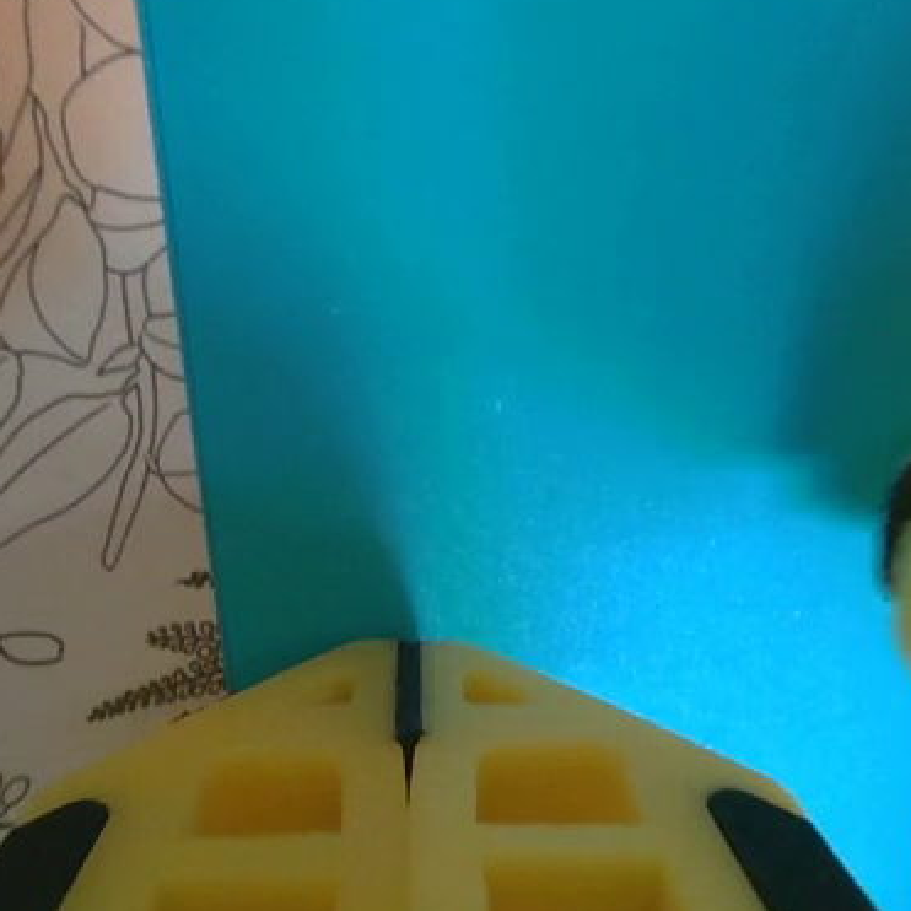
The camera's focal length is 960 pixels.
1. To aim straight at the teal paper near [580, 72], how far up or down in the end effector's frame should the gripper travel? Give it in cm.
It's 5.6 cm up.
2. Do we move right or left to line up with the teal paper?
For the teal paper, it's right.
